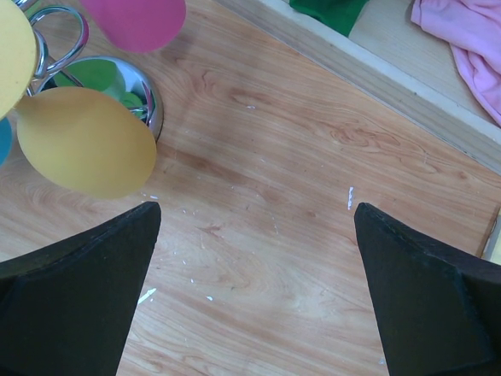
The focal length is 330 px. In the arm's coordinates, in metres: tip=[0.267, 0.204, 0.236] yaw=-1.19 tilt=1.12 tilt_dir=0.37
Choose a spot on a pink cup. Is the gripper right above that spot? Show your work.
Pink cup: at (135, 3)
Where the gripper would land: (260, 236)
Gap right in the picture ~ -0.096 m
Gap up in the picture ~ 0.168 m
Picture right, in the arm's axes = (cos(yaw), sin(yaw)) = (cos(-1.19), sin(-1.19)) = (0.372, -0.928)
Picture up, in the arm's axes = (-sin(yaw), cos(yaw)) = (0.928, 0.372)
Move = gap right * picture right + gap up * picture up = -0.096 * (0.372, -0.928) + 0.168 * (0.928, 0.372) = (0.120, 0.152) m
Target = tip + move = (0.267, 0.204) + (0.120, 0.152) = (0.387, 0.356) m
Length of the move = sqrt(0.120**2 + 0.152**2) = 0.194 m
Lined up (within 0.02 m)? 0.194 >= 0.02, so no
